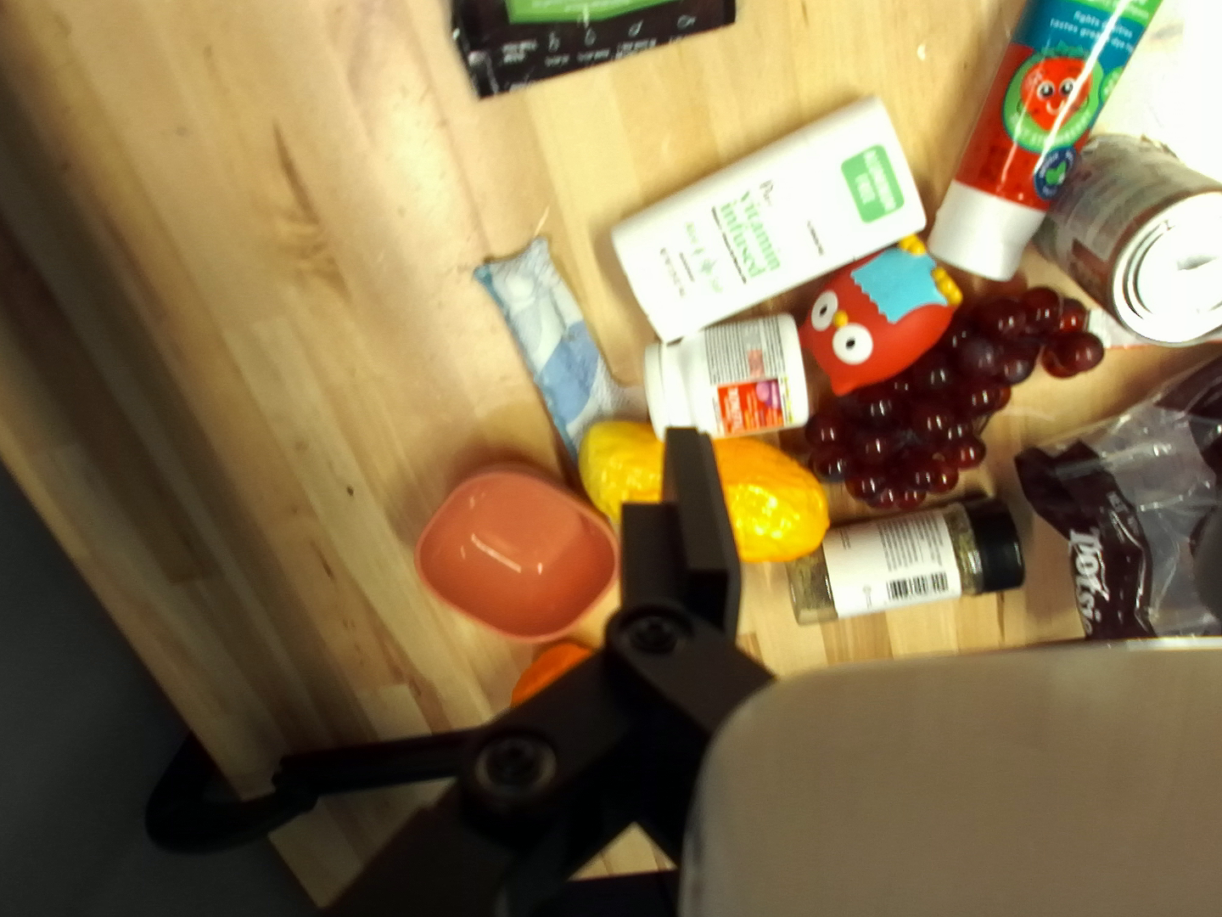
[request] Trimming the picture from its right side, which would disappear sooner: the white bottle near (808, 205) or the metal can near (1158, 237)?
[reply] the metal can
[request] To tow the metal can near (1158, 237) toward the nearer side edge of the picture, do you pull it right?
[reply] yes
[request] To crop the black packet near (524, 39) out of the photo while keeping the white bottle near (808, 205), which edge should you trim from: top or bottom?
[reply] top
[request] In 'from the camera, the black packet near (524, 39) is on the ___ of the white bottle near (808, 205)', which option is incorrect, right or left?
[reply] right
